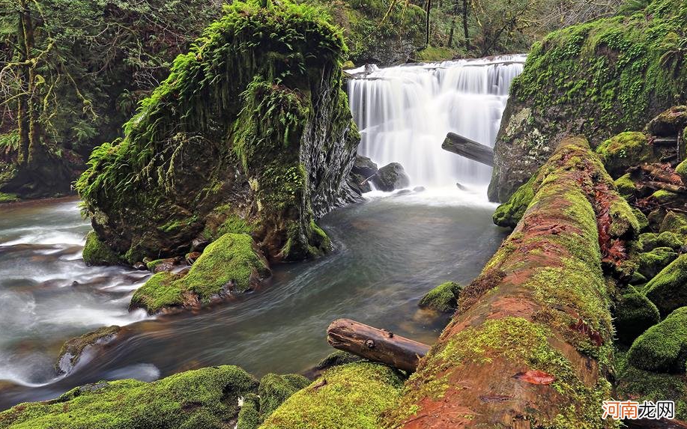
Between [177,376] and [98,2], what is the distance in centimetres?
1656

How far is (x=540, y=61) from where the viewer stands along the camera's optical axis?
1164cm

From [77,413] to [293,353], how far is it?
9.00 ft

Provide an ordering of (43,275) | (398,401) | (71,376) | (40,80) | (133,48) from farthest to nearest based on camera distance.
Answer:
(133,48), (40,80), (43,275), (71,376), (398,401)

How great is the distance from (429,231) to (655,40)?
7.64m

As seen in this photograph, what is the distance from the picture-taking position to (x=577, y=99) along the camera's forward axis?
10.6m

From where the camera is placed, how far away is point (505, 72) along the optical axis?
16.5 m

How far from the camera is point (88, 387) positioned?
12.0 feet

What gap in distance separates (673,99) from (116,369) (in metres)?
12.7

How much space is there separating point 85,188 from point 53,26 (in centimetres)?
1012

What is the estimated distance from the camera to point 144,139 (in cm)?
838

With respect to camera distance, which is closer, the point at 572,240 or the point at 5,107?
the point at 572,240

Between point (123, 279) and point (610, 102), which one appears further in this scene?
point (610, 102)

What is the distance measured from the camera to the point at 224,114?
29.6 feet

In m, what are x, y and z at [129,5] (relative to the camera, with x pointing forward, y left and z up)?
(15.14, 8.93, 8.75)

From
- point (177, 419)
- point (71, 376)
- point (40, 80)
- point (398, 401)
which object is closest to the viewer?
point (398, 401)

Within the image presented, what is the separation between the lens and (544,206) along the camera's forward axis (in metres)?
4.65

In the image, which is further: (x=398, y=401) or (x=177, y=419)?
(x=177, y=419)

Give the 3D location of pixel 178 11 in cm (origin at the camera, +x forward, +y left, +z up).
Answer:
(1675, 763, 940)

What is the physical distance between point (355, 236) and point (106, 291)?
6146 millimetres

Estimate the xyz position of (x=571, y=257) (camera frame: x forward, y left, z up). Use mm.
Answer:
(3068, -1925, -366)

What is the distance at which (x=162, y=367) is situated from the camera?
16.8 feet

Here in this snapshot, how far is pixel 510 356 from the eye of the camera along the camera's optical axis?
178 cm
